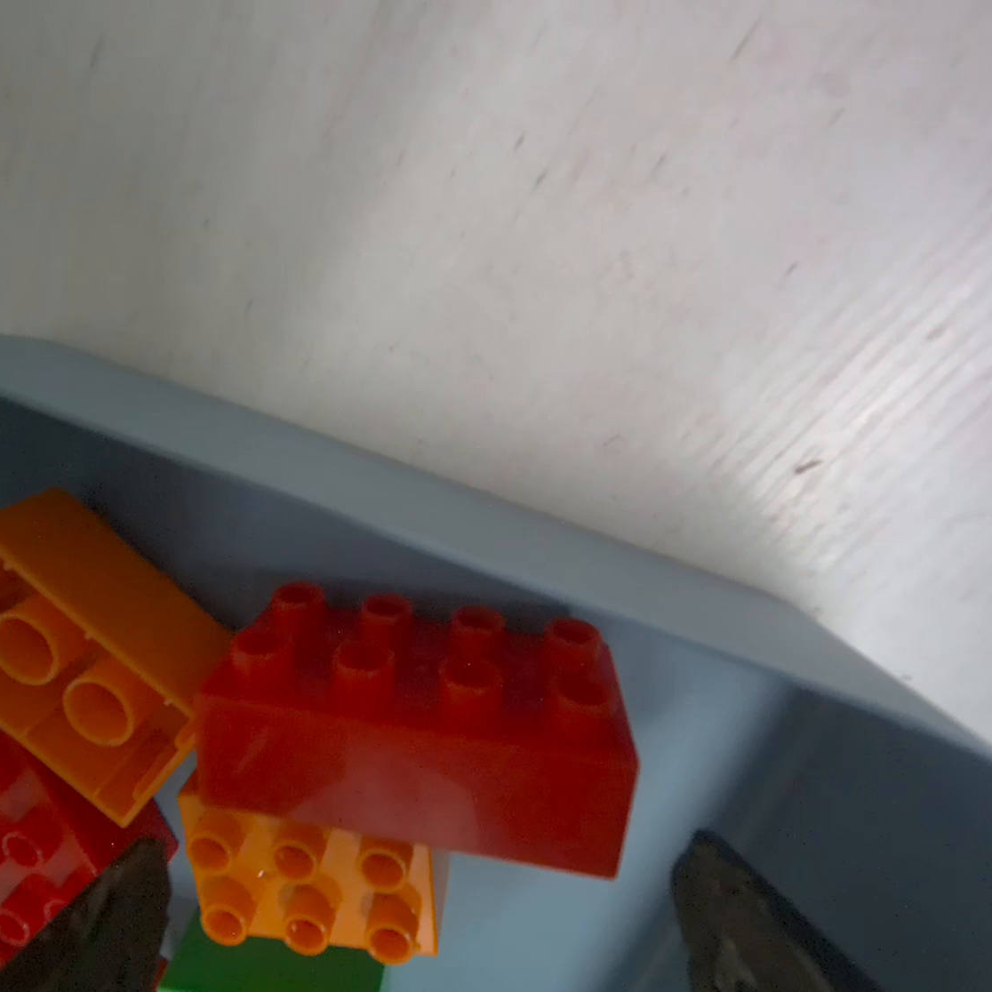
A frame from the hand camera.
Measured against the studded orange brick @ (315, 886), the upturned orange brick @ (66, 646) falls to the left in the image.
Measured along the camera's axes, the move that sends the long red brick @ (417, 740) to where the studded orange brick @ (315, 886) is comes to 2.0 cm to the left, 3.4 cm down and 2.4 cm forward.
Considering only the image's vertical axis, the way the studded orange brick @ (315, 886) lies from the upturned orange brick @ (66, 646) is down.
